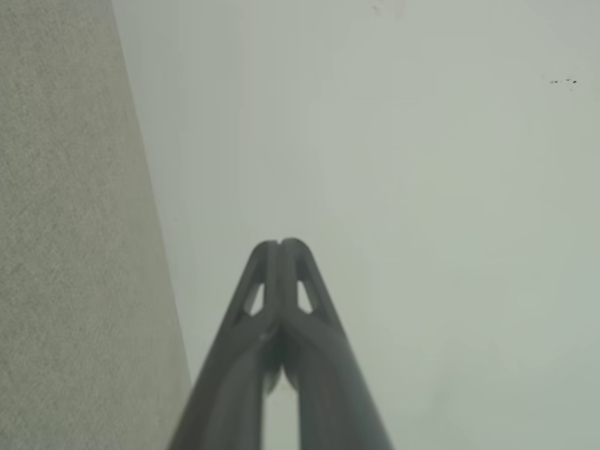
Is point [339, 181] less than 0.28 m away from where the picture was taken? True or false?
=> false
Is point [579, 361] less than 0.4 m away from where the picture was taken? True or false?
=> false
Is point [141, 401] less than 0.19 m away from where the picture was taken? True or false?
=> false
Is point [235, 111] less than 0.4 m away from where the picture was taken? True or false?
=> false
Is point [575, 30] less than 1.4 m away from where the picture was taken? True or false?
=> true
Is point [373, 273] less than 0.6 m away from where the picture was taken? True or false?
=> false
